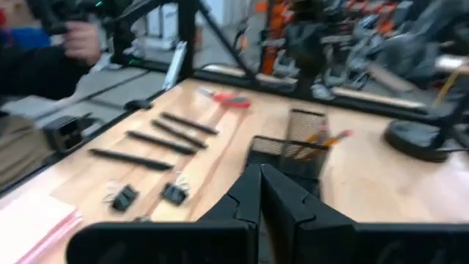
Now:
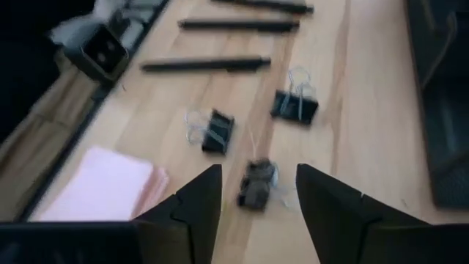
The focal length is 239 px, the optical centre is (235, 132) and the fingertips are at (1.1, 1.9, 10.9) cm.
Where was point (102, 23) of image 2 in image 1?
[77, 118]
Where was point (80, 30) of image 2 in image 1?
[61, 118]
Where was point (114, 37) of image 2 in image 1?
[79, 128]
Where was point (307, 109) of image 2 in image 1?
[180, 196]
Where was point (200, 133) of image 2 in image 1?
[113, 197]
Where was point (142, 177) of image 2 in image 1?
[63, 213]
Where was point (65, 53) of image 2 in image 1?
[44, 129]
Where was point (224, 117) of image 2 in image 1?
[132, 191]
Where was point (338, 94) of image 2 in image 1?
[201, 193]
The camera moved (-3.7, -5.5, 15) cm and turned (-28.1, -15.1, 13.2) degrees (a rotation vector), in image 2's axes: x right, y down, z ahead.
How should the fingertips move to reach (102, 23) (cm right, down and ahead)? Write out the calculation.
In image 1: (77, 118)
Lens distortion: small
Without the rotation = (77, 118) rotated by (28.1, 15.1, -13.2) degrees = (131, 30)
Parallax in x = 131 - 102 = 29 px
Pixels from centre = 131 - 235 = -104 px
Depth = (focal length × move right - pixels from centre × move ahead) / parallax = (239 × (-3.7) - (-104) × 15) / 29 = (-884.3 - (-1560)) / 29 = 675.7 / 29 = 23.3 cm
Right of the camera ≈ -13.1 cm
Down from the camera ≈ -10.8 cm
Offset = (right, down, depth) - fingertips = (-13.1, -10.8, 23.3) - (1.1, 1.9, 10.9) = (-14.2, -12.7, 12.4) cm
Between the fingers? no
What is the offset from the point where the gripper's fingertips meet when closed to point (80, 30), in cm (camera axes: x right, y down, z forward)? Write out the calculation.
In image 1: (61, 118)
Lens distortion: small
Without the rotation = (61, 118) rotated by (28.1, 15.1, -13.2) degrees = (119, 34)
Parallax in x = 119 - 80 = 39 px
Pixels from centre = 119 - 235 = -116 px
Depth = (focal length × move right - pixels from centre × move ahead) / parallax = (239 × (-3.7) - (-116) × 15) / 39 = (-884.3 - (-1740)) / 39 = 855.7 / 39 = 21.9 cm
Right of the camera ≈ -14.4 cm
Down from the camera ≈ -9.5 cm
Offset = (right, down, depth) - fingertips = (-14.4, -9.5, 21.9) - (1.1, 1.9, 10.9) = (-15.5, -11.4, 11.0) cm
Between the fingers? no
